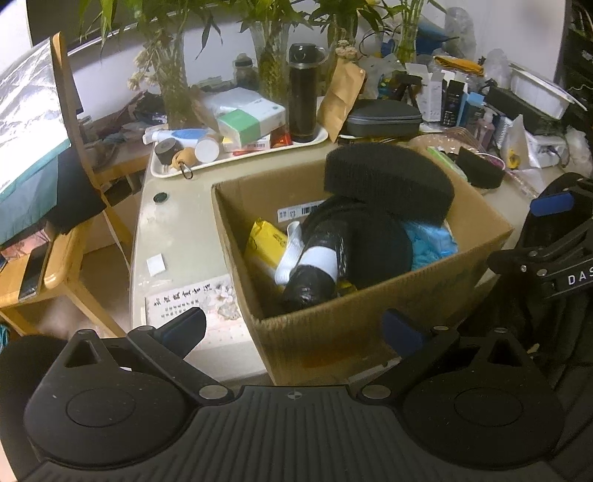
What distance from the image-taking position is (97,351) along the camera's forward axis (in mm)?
66

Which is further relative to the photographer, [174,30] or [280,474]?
[174,30]

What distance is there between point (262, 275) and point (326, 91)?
63.3 centimetres

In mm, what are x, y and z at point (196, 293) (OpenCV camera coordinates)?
(-139, 65, 372)

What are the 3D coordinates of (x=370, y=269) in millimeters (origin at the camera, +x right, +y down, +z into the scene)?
(74, 21, 262)

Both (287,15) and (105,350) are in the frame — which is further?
(287,15)

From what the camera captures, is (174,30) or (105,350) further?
(174,30)

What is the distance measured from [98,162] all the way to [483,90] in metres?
1.37

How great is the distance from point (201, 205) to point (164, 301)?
204 mm

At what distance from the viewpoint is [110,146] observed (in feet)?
2.74

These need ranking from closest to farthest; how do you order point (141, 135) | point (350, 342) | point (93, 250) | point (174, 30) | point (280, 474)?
point (280, 474)
point (350, 342)
point (174, 30)
point (141, 135)
point (93, 250)

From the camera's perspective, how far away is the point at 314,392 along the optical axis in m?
0.06

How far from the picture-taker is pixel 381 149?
0.848 ft

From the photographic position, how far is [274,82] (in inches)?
24.18

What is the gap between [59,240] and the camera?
1.541ft

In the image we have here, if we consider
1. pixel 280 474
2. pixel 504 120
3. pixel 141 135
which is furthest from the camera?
pixel 141 135

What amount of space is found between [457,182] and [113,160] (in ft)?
3.32

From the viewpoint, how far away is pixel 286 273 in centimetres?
24.0

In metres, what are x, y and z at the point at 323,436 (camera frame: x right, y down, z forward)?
(0.006, 0.038, 0.046)

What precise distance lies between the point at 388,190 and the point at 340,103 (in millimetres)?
459

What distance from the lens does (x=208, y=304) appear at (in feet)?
1.18

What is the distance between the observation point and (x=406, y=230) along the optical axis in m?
0.25

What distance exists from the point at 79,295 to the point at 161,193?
317 millimetres
